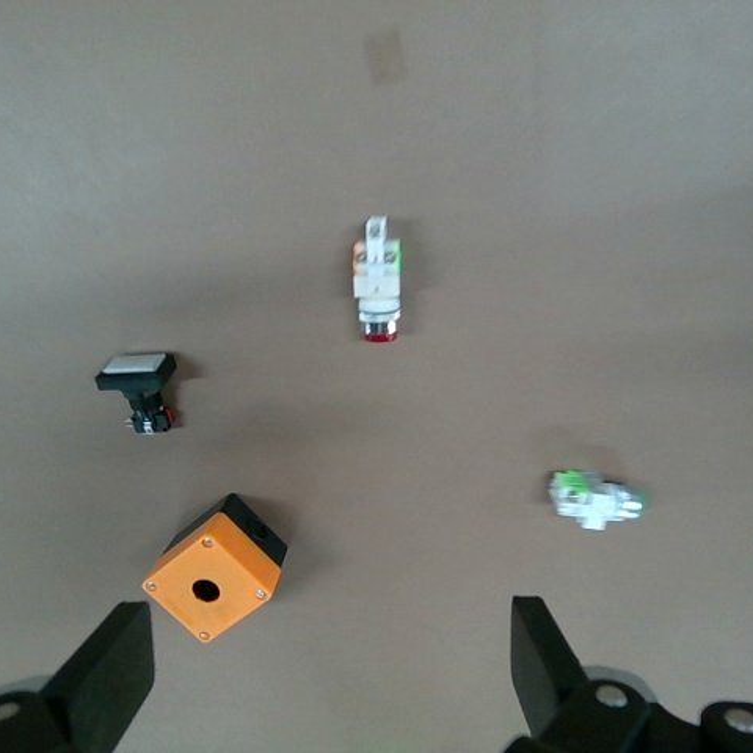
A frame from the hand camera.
Operator: The orange box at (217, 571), relative to the gripper: left side or right side?
Robot: Left.
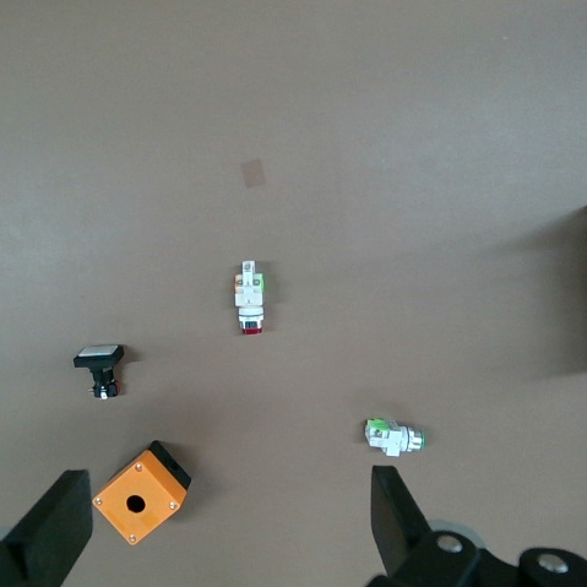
Operator: The orange box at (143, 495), relative to the gripper: left side or right side?
Robot: Left.
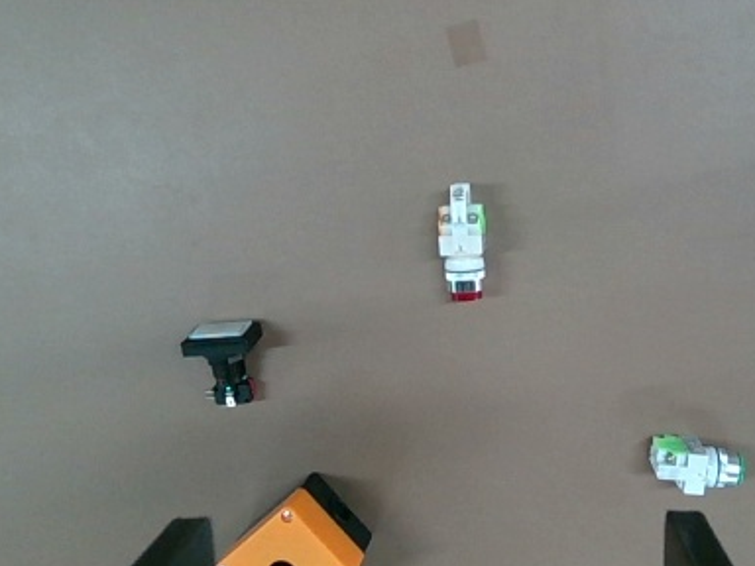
Operator: The orange box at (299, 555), relative to the gripper: left side or right side?
Robot: Left.
